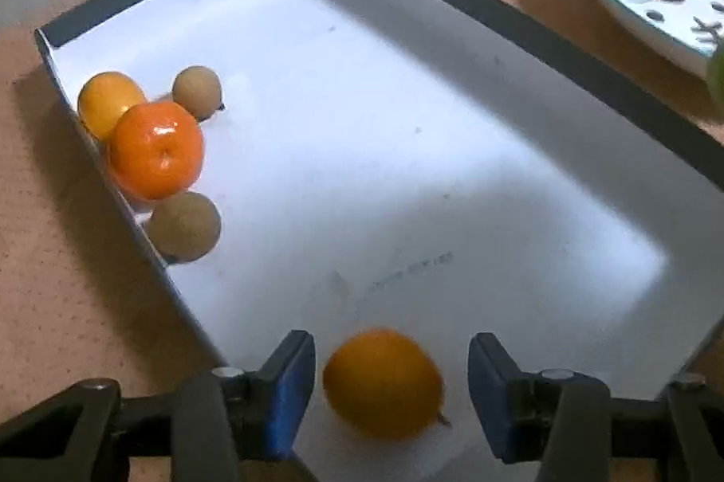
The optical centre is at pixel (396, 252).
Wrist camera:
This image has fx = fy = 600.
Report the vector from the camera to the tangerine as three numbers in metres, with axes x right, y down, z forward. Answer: (-0.088, -0.021, 0.210)
